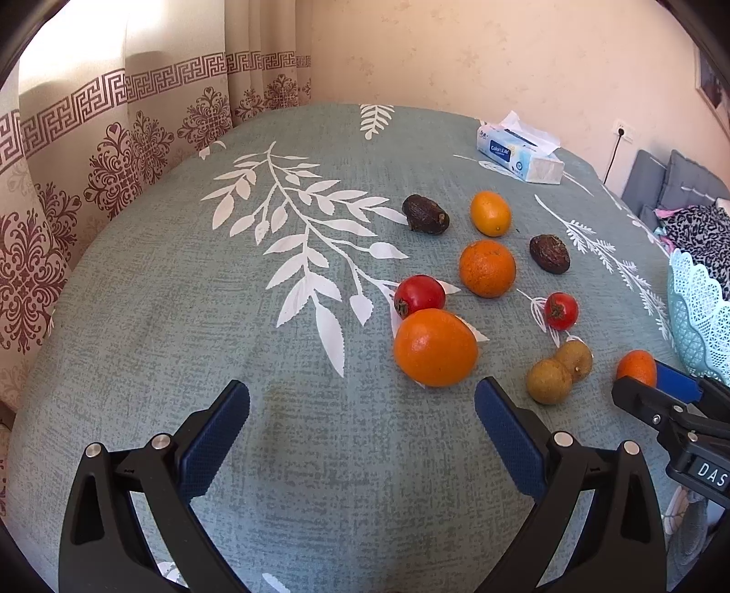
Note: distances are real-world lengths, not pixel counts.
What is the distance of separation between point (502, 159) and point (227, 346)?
0.42 metres

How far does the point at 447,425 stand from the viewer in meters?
0.12

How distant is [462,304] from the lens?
0.18 m

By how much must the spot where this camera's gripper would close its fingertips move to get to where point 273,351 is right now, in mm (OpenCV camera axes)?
(-47, -8, 16)

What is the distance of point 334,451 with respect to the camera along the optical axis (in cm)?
11.2

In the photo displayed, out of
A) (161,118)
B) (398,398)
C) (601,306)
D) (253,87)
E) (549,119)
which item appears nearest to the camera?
(398,398)

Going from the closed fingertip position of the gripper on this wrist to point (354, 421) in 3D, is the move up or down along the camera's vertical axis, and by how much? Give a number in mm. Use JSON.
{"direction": "down", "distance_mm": 21}

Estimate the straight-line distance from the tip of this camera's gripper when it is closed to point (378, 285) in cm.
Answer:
7.0

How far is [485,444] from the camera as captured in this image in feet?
0.37

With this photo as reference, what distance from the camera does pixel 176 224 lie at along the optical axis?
209mm

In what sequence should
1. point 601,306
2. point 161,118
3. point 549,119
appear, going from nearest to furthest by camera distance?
point 601,306 → point 161,118 → point 549,119

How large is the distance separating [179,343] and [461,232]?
231mm

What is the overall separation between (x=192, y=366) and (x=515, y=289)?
0.22m

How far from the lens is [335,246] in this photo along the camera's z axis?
0.21m

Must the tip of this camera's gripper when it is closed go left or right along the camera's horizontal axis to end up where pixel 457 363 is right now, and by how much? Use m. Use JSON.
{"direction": "right", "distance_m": 0.045}

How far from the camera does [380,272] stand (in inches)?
7.51

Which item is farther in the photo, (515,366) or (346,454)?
(515,366)

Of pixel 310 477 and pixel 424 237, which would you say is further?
pixel 424 237

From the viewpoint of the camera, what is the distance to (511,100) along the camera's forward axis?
83.0cm

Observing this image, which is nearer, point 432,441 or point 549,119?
point 432,441

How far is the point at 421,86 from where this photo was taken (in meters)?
0.86

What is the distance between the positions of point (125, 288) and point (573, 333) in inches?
13.16

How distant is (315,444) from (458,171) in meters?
0.33

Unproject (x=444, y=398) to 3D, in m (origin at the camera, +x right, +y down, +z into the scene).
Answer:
(0.042, 0.049, 0.132)

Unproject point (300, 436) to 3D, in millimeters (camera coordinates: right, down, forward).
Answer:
(-28, 61, 116)

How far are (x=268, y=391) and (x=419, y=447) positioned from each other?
7.8cm

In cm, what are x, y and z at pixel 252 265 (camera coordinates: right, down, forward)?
(-7.8, -2.5, 18.9)
